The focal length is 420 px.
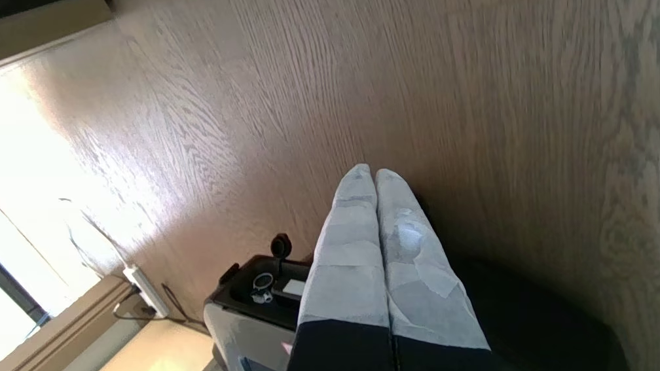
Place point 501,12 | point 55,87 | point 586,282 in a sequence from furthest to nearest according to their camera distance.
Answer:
point 55,87, point 586,282, point 501,12

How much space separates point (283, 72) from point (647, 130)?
39.9cm

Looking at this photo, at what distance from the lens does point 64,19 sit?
0.603 m

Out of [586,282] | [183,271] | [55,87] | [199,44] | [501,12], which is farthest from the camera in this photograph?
[183,271]

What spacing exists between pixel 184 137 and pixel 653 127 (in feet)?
2.243

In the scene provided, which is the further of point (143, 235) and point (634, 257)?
point (143, 235)

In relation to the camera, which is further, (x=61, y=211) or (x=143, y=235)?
(x=61, y=211)

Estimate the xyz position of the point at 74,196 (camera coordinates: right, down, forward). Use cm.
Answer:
(-78.6, 3.5, 129.9)

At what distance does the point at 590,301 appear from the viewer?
1.626ft

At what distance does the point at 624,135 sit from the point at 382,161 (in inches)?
10.40

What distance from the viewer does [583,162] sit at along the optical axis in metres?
0.412

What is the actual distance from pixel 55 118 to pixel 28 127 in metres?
0.219

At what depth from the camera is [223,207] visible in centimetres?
85.0

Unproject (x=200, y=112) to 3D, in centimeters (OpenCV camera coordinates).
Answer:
(-21.4, -11.9, 70.5)

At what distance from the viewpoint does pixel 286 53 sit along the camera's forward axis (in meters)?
0.536

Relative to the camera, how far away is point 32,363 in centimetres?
125.0

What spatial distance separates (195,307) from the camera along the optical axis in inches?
50.85

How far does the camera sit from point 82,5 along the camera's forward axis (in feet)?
2.038

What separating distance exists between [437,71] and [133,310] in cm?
139.5

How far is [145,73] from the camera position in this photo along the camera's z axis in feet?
2.367

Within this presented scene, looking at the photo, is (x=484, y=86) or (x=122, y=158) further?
(x=122, y=158)

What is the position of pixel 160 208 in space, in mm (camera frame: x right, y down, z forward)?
(-405, 56, 1011)

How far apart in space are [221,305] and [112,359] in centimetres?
119.7
